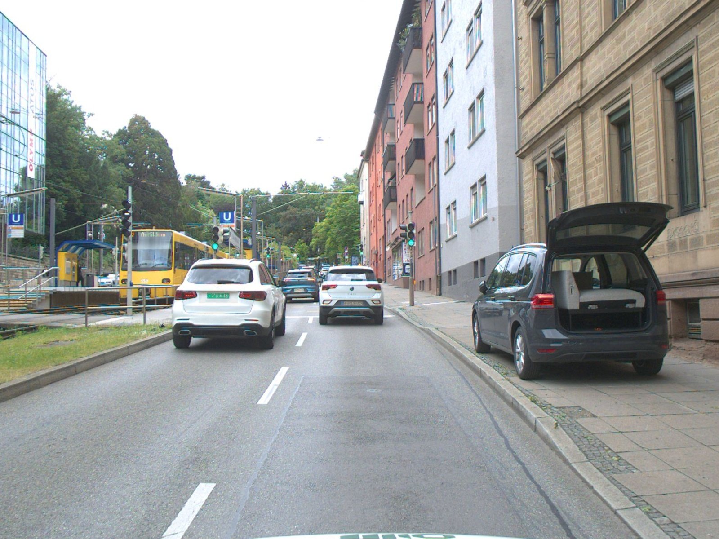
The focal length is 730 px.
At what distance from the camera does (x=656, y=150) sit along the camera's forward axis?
1172cm

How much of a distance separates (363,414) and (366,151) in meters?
66.6

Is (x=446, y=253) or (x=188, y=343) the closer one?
(x=188, y=343)

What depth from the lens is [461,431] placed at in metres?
7.04

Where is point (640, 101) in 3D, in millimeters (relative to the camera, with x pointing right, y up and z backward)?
(4814, 2749, -12433)

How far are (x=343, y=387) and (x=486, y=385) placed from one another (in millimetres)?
1936

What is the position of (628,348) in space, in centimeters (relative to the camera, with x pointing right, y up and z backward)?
(310, -87, -836)

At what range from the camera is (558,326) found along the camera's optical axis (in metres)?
8.59

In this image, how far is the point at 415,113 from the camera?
127 feet

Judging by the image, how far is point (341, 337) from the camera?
16222 mm

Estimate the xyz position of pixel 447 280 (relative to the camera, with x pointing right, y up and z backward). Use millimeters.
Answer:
(3771, -431, -31191)

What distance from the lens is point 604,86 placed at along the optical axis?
13.5m

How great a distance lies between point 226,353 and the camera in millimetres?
13099

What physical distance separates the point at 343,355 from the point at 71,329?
27.4 ft

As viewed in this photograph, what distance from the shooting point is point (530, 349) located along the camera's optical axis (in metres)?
8.92

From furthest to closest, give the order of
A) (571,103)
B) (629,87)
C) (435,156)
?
1. (435,156)
2. (571,103)
3. (629,87)

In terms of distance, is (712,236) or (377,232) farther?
(377,232)

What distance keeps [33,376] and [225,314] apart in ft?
12.2

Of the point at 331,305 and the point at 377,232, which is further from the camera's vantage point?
the point at 377,232

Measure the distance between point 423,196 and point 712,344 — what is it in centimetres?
3088

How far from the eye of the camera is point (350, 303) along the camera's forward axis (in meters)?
18.8

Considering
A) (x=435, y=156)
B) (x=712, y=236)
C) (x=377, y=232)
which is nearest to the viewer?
(x=712, y=236)

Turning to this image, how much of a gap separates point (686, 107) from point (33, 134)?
185ft
